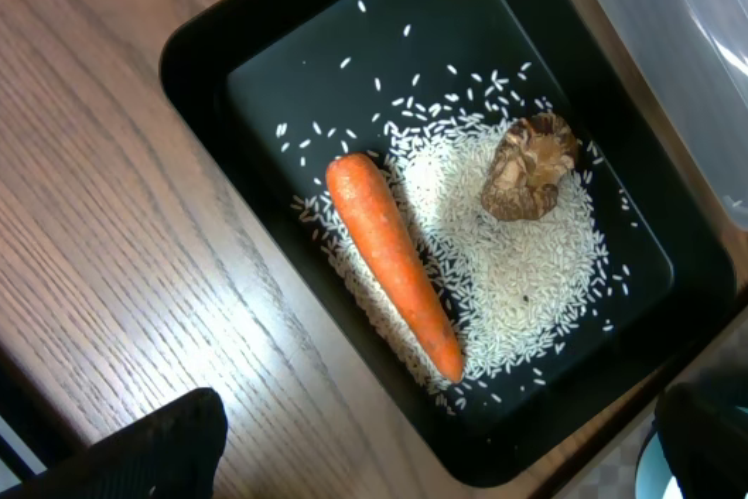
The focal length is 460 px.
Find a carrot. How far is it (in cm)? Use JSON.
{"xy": [359, 190], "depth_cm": 22.5}
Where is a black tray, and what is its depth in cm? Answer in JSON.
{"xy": [252, 57], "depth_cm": 24.4}
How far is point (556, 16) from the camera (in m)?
0.24
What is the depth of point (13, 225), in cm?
23.7
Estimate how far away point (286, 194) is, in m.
0.25
